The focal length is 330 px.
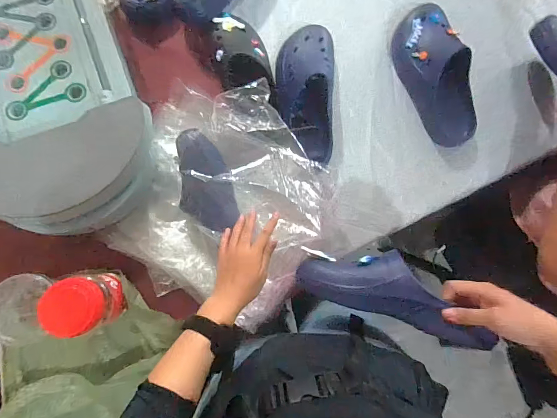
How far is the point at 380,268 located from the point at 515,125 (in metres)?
0.512

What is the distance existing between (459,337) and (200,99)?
0.600 m

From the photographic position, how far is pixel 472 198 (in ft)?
2.715

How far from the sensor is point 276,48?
2.312 ft

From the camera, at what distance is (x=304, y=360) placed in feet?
1.272

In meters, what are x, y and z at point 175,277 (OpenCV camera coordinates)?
(-0.188, 0.126, 0.620)

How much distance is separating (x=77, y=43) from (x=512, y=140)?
2.954ft

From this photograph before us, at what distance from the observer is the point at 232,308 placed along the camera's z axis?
0.457 metres

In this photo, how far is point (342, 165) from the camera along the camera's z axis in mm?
675

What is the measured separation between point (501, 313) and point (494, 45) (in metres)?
0.589

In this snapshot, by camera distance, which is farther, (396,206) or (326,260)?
(396,206)

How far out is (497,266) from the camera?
0.788m

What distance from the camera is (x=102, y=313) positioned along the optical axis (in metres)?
0.533

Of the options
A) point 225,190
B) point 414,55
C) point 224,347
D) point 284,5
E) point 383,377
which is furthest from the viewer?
point 284,5

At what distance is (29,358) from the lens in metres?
0.611

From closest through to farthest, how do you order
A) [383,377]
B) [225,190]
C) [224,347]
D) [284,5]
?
[383,377], [224,347], [225,190], [284,5]

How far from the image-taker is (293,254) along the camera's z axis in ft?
2.096

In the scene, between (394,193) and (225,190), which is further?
(394,193)

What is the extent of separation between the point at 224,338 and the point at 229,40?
0.539 metres

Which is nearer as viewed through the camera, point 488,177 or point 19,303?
point 19,303

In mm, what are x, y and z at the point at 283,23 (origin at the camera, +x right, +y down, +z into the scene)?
(13, -403, 715)

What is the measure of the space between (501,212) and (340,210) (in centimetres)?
42.8

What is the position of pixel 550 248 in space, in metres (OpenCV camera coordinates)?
(0.477, 0.069, 0.556)
